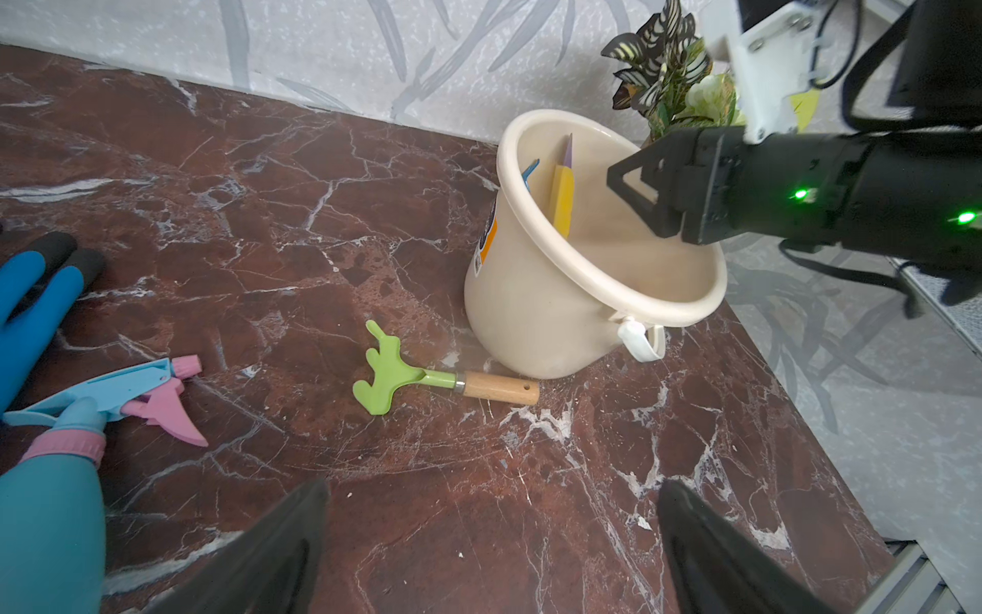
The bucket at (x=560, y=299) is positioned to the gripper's right.
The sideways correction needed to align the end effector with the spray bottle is 10.0in left.
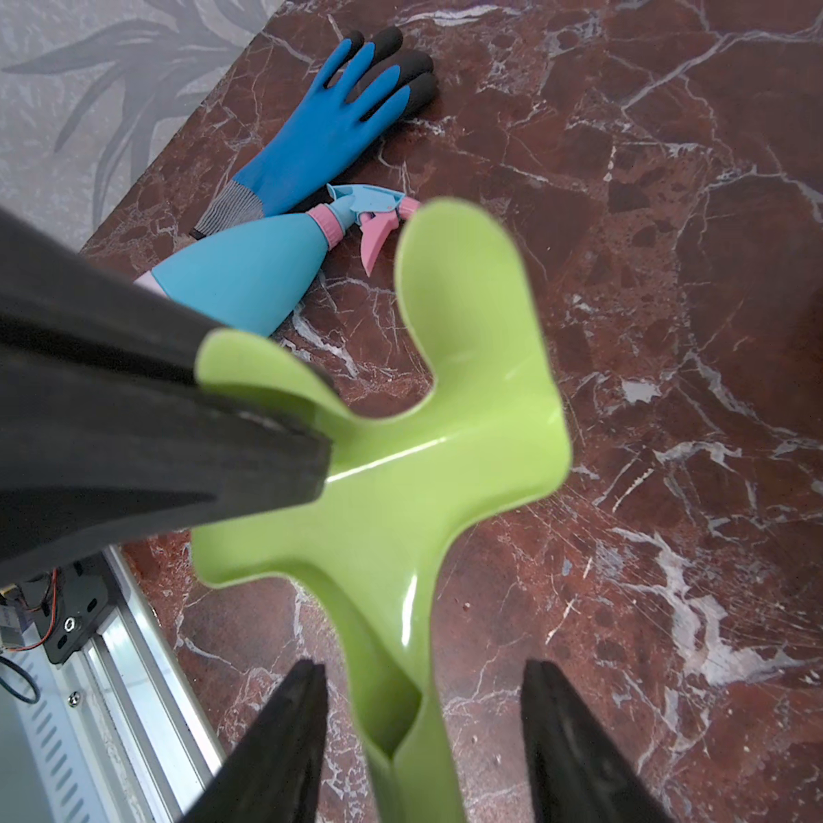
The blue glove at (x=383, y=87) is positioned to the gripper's left.
